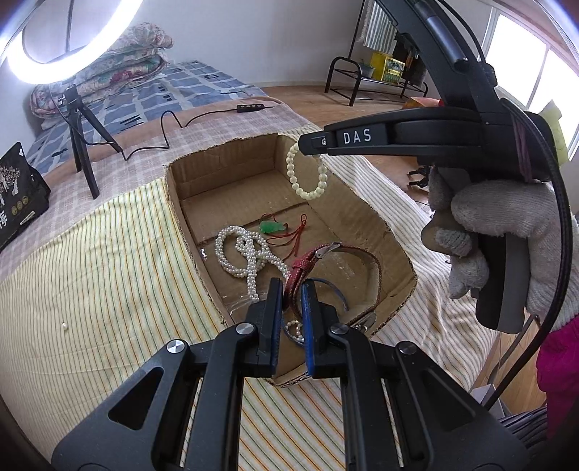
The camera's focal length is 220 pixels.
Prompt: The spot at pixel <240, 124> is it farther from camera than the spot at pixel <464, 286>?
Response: Yes.

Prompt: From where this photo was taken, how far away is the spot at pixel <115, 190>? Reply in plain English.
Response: It's about 274 mm away.

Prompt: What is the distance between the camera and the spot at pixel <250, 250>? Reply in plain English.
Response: Looks like 222 mm.

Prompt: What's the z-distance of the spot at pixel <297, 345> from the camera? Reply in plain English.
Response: About 185 mm.

